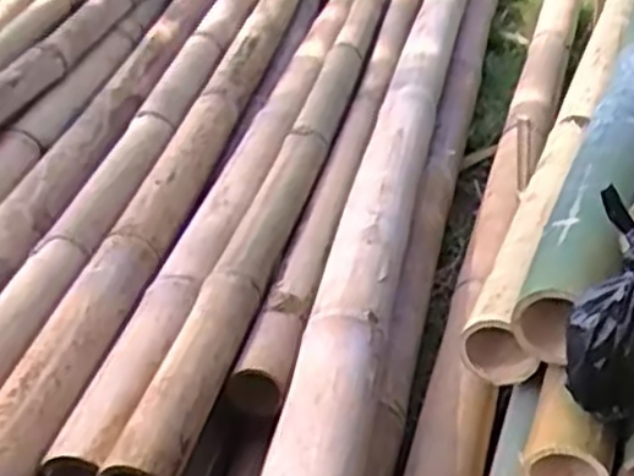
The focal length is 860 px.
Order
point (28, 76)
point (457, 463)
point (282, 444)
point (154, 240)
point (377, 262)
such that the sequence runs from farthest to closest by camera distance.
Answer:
point (28, 76), point (154, 240), point (377, 262), point (457, 463), point (282, 444)

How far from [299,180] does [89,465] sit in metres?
0.481

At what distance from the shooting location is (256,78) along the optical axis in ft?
4.642

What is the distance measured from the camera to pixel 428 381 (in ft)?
3.199

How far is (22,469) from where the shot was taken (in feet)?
2.456

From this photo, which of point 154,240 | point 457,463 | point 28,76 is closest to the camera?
point 457,463

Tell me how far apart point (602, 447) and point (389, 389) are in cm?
28.9

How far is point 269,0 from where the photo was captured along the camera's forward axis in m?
1.654

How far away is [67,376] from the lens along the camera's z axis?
844mm

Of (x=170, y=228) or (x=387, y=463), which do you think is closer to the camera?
(x=387, y=463)

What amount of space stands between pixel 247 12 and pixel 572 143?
80.0 cm

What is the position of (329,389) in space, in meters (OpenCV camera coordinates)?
(0.012, 0.137, 0.776)

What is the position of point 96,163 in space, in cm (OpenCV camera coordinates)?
(-30.1, -10.2, 119.9)

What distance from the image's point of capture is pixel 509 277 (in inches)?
30.19

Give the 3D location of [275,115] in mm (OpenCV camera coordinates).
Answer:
(-60, -181, 1287)

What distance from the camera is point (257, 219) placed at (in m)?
0.978

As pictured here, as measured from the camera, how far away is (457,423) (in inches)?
33.91

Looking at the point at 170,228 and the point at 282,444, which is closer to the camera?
the point at 282,444

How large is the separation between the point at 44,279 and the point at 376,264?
1.201ft

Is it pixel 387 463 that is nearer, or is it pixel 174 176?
pixel 387 463

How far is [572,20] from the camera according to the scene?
1865 mm

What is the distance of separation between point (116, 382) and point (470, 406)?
35.6 cm

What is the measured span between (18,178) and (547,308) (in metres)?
0.823
